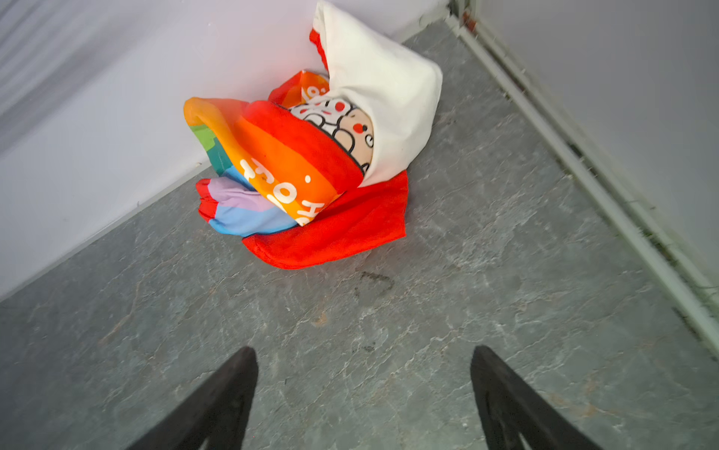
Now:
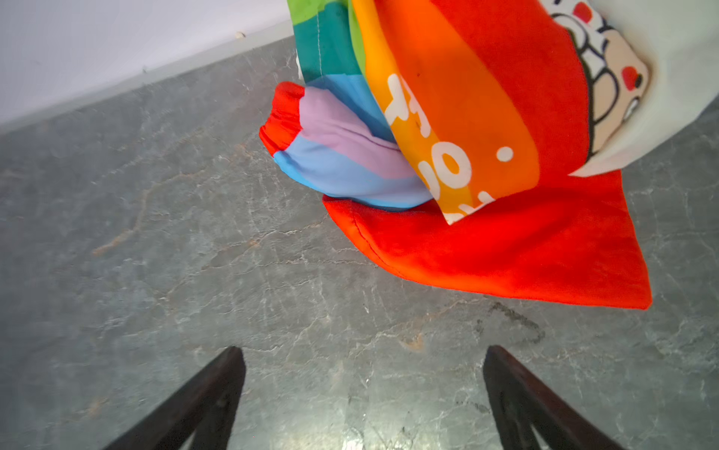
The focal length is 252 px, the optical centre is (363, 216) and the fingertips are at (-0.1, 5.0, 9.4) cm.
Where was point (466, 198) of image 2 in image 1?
[297, 206]
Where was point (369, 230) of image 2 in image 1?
[264, 246]
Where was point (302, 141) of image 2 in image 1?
[220, 208]
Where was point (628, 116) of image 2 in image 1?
[371, 144]
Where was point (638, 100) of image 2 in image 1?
[370, 135]
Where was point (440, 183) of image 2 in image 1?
[280, 203]
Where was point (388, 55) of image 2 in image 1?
[239, 152]
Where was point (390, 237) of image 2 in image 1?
[276, 246]
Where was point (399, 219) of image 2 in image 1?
[282, 235]
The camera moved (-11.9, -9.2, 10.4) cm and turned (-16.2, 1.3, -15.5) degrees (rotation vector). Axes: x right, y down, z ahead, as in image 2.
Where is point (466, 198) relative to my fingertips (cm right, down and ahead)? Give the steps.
Same point in image 1: (297, 206)
Lens distortion: small
Corrected for the turn = (297, 206) rotated by (16.2, -1.3, 15.5) degrees = (302, 113)
Shift in x = 302 - 466 = -164 px
Pixels from centre = 302 - 363 = -61 px
Depth = (focal length · move right - pixels from centre · move ahead) / shift = (252 · (-11.9) - (-61) · 10.4) / (-164) = (-2998.8 - (-634.4)) / (-164) = -2364.4 / (-164) = 14.4 cm
Right of the camera = (x - centre x) · depth / focal length = (466 - 363) · 14.4 / 252 = 5.9 cm
Down from the camera = (y - centre y) · depth / focal length = (198 - 216) · 14.4 / 252 = -1.0 cm
From the fingertips = (right, down, depth) - fingertips = (5.9, -1.0, 14.4) - (-0.1, 5.0, 9.4) = (6.0, -6.0, 5.0) cm
Would the fingertips close on that exact spot? no
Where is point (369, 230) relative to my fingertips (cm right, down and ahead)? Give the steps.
Same point in image 1: (264, 246)
Lens distortion: small
Corrected for the turn = (264, 246) rotated by (16.2, -1.3, 15.5) degrees = (260, 146)
Shift in x = 260 - 369 = -109 px
Pixels from centre = 260 - 363 = -103 px
Depth = (focal length · move right - pixels from centre · move ahead) / shift = (252 · (-11.9) - (-103) · 10.4) / (-109) = (-2998.8 - (-1071.2)) / (-109) = -1927.6 / (-109) = 17.7 cm
Right of the camera = (x - centre x) · depth / focal length = (369 - 363) · 17.7 / 252 = 0.4 cm
Down from the camera = (y - centre y) · depth / focal length = (230 - 216) · 17.7 / 252 = 1.0 cm
From the fingertips = (right, down, depth) - fingertips = (0.4, 1.0, 17.7) - (-0.1, 5.0, 9.4) = (0.5, -4.0, 8.3) cm
Would the fingertips close on that exact spot? no
